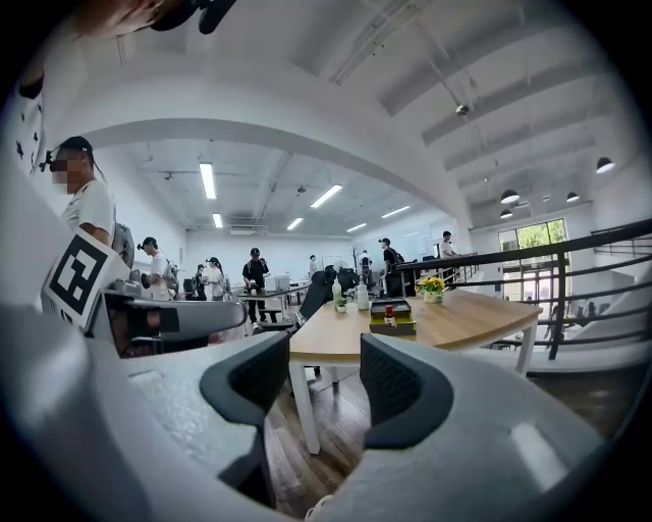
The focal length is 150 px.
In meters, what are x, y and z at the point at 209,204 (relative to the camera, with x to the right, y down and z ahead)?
(-3.598, -1.715, 3.975)

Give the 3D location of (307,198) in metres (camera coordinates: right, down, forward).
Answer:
(-0.614, -2.071, 4.975)

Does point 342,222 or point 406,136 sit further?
point 342,222

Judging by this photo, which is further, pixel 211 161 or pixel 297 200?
pixel 297 200

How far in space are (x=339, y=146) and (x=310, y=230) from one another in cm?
472.1

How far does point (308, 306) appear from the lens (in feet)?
4.892

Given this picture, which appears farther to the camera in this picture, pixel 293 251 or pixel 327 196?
pixel 293 251

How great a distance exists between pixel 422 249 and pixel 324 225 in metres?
3.782

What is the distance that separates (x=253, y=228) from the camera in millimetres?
5662

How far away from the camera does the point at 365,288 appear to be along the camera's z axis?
1.029 metres

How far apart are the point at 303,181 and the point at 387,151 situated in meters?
2.809

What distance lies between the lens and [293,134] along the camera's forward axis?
3.362 feet

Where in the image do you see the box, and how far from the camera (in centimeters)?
(390,327), 56.9 centimeters

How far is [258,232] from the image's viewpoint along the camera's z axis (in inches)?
226.67

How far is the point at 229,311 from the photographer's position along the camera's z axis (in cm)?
11.4

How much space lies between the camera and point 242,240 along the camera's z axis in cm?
566.9

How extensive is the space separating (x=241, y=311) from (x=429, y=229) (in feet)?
20.445

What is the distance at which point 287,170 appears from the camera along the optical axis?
3.441m
